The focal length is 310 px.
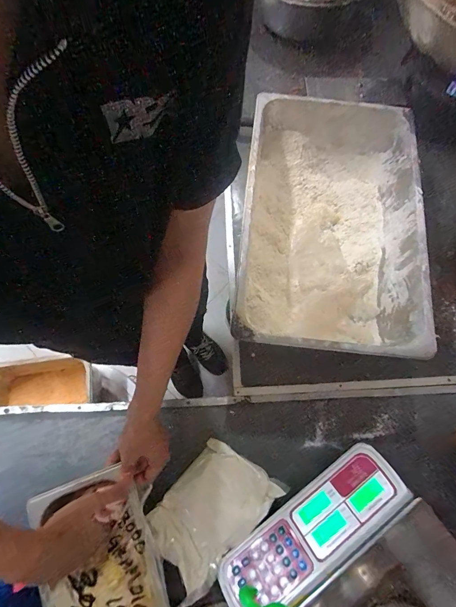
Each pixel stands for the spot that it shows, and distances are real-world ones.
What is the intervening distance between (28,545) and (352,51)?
4.173 feet

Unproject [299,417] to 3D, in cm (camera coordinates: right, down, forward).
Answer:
(14.1, 22.2, 59.6)

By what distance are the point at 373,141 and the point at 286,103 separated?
23.1 cm

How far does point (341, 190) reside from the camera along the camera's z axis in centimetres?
71.9

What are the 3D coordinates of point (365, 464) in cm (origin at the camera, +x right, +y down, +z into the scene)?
(23.2, 27.0, 51.2)

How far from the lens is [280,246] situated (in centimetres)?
67.4

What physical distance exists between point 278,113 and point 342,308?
0.451m

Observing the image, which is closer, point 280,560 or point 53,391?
point 280,560

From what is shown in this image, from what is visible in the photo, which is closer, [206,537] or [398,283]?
[206,537]

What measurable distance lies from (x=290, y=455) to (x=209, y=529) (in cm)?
18.4

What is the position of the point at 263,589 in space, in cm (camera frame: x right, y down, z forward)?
(5.3, 42.5, 45.5)

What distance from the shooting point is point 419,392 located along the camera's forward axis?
604 millimetres

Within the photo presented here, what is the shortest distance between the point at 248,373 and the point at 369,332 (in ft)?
0.864

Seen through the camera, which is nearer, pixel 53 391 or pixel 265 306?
pixel 265 306

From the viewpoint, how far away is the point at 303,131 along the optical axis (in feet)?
2.293

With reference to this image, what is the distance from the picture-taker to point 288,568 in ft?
1.516

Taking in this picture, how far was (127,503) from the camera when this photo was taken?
472mm

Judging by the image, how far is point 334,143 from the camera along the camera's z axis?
2.357 ft

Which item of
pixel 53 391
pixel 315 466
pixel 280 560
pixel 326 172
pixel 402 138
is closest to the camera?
pixel 280 560

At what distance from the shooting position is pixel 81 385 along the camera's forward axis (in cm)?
94.3

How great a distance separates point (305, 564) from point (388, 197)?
0.693 meters

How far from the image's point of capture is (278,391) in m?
0.606

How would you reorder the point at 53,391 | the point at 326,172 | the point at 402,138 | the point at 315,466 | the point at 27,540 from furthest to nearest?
the point at 53,391, the point at 326,172, the point at 402,138, the point at 315,466, the point at 27,540
